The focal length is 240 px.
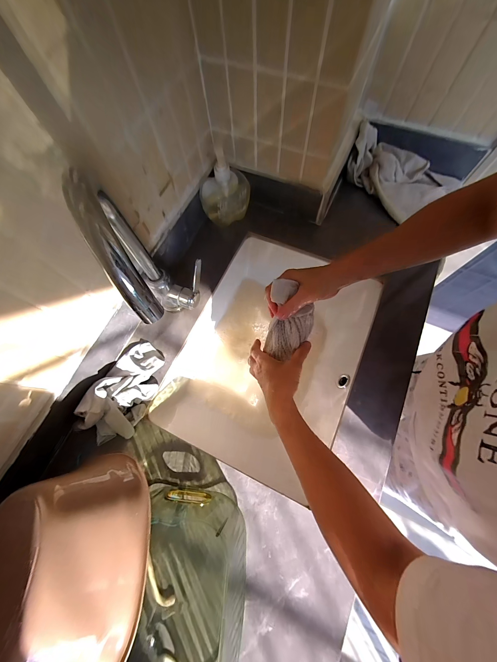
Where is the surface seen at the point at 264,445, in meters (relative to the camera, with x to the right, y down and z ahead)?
(0.033, 0.230, 0.490)

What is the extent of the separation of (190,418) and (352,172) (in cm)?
67.1

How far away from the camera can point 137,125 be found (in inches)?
13.28

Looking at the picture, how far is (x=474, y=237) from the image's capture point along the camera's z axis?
0.31 metres

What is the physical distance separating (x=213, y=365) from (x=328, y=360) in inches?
10.64

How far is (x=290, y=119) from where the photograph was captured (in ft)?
1.34

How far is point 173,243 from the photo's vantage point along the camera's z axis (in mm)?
501

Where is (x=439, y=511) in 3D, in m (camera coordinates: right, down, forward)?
(0.321, 0.304, 0.409)

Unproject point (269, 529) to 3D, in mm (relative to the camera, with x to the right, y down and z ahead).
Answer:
(32, 308, 378)

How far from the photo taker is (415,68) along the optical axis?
18.52 inches

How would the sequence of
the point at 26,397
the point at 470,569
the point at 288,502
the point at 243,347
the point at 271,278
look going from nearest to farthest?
the point at 470,569
the point at 26,397
the point at 288,502
the point at 243,347
the point at 271,278

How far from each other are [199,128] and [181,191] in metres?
0.12

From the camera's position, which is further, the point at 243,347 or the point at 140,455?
the point at 243,347

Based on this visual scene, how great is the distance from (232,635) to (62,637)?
224 mm

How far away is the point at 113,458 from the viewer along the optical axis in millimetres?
370

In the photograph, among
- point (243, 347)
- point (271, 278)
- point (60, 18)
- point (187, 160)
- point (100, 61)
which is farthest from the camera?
point (271, 278)

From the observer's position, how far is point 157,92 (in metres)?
0.35

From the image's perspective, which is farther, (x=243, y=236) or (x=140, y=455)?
(x=243, y=236)

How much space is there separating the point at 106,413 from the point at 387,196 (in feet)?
2.43

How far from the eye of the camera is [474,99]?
0.47 m

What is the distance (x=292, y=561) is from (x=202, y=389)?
0.33 meters

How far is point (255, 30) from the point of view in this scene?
32.9 cm

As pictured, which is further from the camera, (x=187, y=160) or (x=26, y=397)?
(x=187, y=160)
